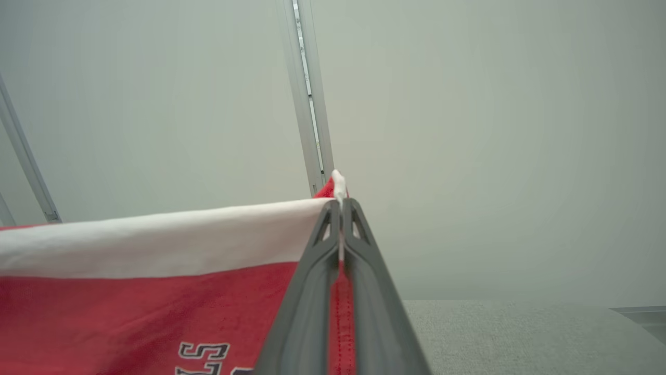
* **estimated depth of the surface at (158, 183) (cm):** 78.5
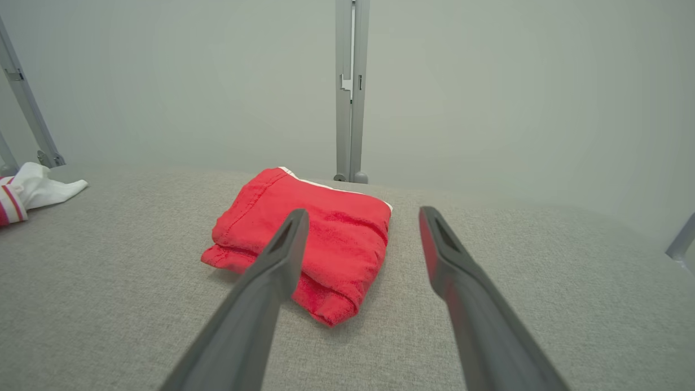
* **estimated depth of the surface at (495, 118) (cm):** 67.1
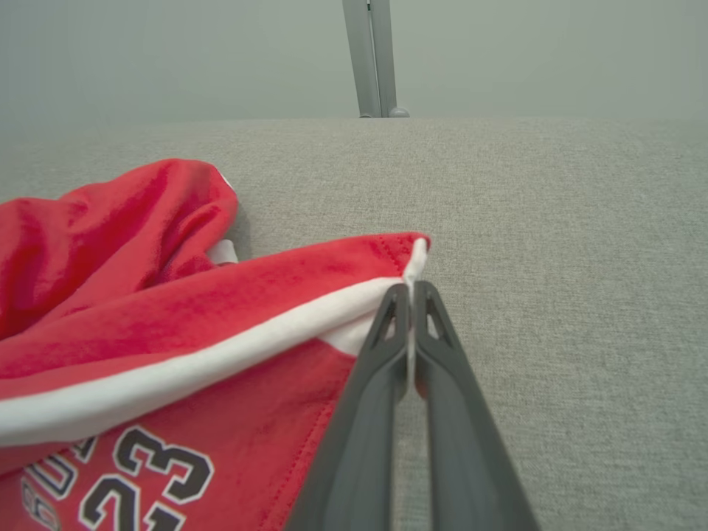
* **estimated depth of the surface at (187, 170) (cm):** 21.3
